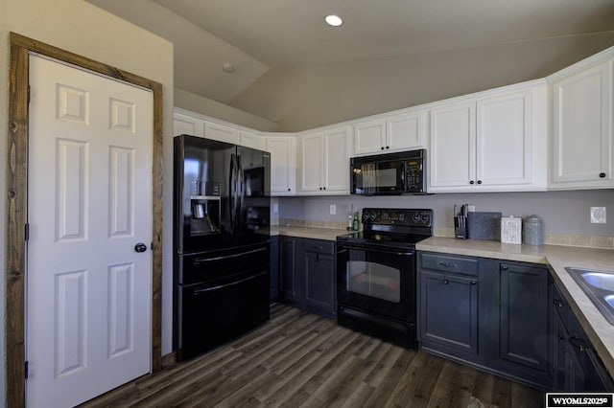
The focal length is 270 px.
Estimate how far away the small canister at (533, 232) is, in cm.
226.2
